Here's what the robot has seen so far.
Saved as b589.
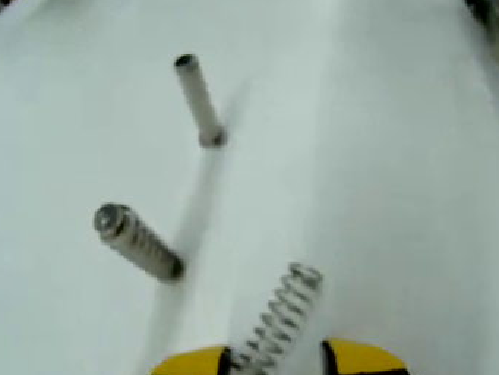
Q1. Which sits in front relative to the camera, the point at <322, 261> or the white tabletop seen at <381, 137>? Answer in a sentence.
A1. The point at <322, 261> is nearer the lens.

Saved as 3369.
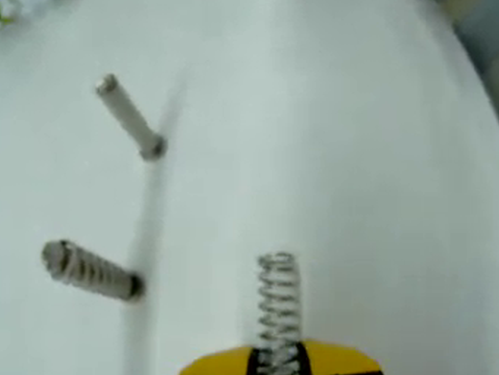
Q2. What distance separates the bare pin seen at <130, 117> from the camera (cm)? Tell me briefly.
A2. Roughly 14.7 cm from the viewpoint.

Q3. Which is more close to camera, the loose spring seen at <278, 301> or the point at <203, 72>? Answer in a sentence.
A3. It looks like the loose spring seen at <278, 301> is nearer.

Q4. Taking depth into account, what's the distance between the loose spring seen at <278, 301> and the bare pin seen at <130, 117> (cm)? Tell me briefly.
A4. Around 11.2 cm.

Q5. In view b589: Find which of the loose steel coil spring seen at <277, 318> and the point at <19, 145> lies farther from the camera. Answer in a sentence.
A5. The point at <19, 145> lies farther out.

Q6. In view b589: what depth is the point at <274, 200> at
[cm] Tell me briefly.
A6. Close to 15.4 cm.

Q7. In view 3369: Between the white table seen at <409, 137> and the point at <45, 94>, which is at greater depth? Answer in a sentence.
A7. The point at <45, 94> sits farther back.

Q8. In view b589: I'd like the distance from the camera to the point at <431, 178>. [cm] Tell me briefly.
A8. Estimated at 14.7 cm.

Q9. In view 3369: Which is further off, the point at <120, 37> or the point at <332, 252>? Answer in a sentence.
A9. The more distant is the point at <120, 37>.

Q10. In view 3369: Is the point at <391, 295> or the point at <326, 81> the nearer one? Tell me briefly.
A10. The point at <391, 295>.

